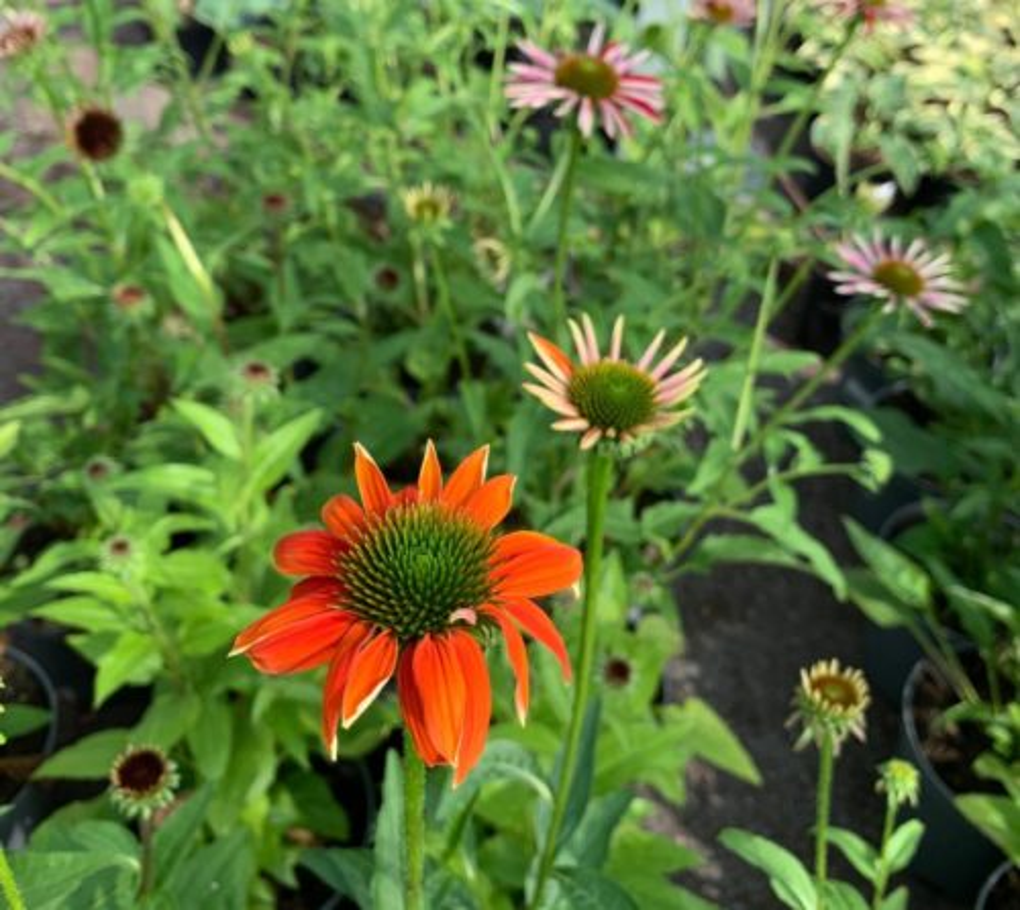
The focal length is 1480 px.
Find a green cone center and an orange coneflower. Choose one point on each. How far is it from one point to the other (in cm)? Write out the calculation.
Green cone center: pixel (417, 570), depth ~ 37.5 cm
Orange coneflower: pixel (417, 602), depth ~ 37.7 cm
Difference across the image ~ 0.8 cm
Depth difference = 37.7 - 37.5 = 0.2 cm
Distance = sqrt(difference across the image**2 + depth difference**2) = sqrt(0.8**2 + 0.2**2) = 0.8 cm
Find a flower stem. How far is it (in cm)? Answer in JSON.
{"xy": [564, 229], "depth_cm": 61.2}
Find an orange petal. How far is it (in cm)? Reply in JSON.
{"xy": [472, 704], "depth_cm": 36.4}
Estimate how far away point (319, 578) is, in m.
0.397
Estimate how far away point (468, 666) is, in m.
0.368
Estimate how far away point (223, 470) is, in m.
0.655
